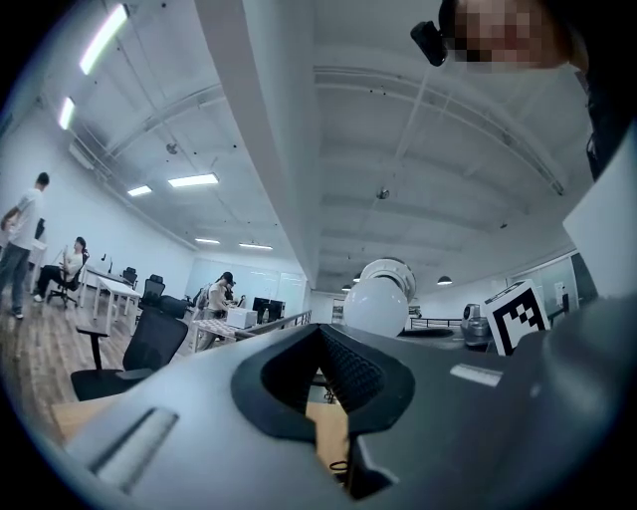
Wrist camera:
Prompt: Seen from the camera, which is farther off, point column 428, row 190 or point column 425, row 208?
Response: Point column 425, row 208

Prompt: Seen from the camera, which is farther off, point column 400, row 214 or point column 326, row 140?
Response: Point column 400, row 214

Prompt: Seen from the camera, which is farther off, point column 357, row 230 or point column 298, row 296?
Response: Point column 298, row 296

Prompt: How far is point column 239, row 193 from me, looking through this camera? No need to be exact.
Response: 346 cm

Prompt: How far is point column 326, row 140 to point column 400, row 214? No need to be exact.
Response: 263 cm

Prompt: Could you work out the distance between point column 425, row 208 and point column 239, row 193? No need to be exact.
Response: 470 cm

Prompt: What is the Euclidean distance between point column 428, row 190 and point column 357, row 230? No need to be exact.
Response: 236 cm

